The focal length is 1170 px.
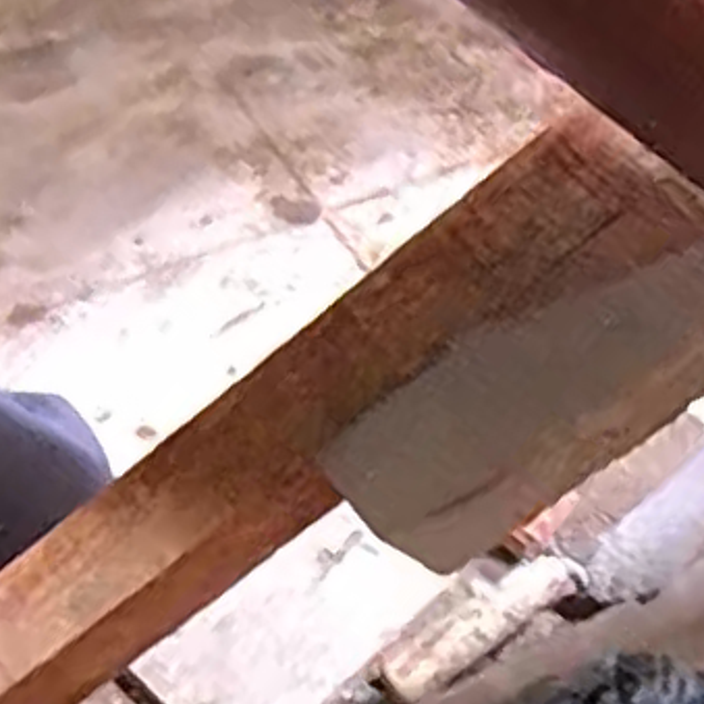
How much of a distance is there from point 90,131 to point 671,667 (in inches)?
25.70

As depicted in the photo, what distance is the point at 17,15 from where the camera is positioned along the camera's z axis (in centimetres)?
108.2

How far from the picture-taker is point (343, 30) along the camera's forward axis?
3.527 ft

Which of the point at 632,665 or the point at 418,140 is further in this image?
the point at 418,140

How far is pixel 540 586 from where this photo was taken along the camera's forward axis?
0.707 meters

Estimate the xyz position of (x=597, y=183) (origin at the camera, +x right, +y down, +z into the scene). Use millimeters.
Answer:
(63, -43, 305)

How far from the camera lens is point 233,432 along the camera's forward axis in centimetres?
32.6

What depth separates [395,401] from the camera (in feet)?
1.012

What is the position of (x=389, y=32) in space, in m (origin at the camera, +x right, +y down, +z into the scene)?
(0.033, -0.291, 1.081)

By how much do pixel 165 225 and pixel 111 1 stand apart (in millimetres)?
305

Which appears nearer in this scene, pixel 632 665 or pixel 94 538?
pixel 94 538

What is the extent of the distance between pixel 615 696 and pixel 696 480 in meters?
0.226

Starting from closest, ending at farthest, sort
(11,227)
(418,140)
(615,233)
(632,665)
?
(615,233)
(632,665)
(11,227)
(418,140)

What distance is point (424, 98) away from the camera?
1041 mm

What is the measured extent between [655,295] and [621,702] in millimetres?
342

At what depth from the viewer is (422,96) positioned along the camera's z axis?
1.044m

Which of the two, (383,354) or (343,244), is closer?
(383,354)

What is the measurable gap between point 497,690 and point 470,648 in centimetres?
3.5

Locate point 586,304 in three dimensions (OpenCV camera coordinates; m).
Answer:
(0.058, -0.012, 0.297)

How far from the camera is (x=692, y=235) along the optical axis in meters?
0.293

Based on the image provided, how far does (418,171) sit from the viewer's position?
0.984 m

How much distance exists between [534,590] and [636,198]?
44.7 cm

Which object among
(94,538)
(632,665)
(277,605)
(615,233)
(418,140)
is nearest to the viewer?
(615,233)
